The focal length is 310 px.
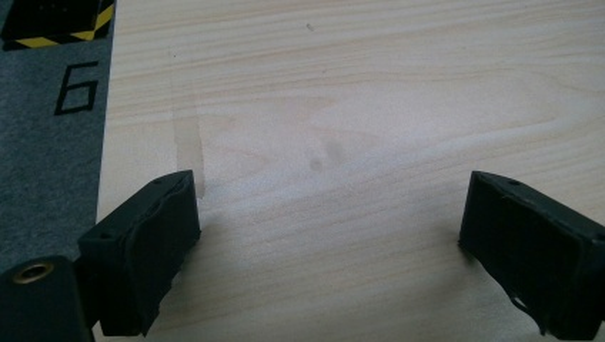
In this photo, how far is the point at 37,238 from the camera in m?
0.64

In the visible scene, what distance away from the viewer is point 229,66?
13.5 centimetres

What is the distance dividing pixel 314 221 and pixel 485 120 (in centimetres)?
7.9

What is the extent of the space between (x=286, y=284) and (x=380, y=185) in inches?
1.78

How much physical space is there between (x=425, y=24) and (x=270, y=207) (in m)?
0.12

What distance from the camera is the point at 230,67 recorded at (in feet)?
0.44

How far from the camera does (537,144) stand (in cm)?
11.4

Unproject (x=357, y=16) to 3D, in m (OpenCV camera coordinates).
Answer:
(0.027, -0.075, 0.150)

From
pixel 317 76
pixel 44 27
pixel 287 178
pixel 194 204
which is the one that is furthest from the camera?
pixel 44 27

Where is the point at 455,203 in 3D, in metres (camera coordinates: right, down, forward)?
(0.052, 0.011, 0.104)

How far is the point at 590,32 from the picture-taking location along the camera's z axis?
0.14m

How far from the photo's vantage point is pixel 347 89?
12.8cm

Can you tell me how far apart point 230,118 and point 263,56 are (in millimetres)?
36

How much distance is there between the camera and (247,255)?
96 mm

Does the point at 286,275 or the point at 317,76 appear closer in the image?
the point at 286,275

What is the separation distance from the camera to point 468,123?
119 millimetres

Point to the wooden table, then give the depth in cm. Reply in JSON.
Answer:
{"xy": [357, 86], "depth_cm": 12.9}

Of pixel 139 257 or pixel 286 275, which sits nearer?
pixel 139 257
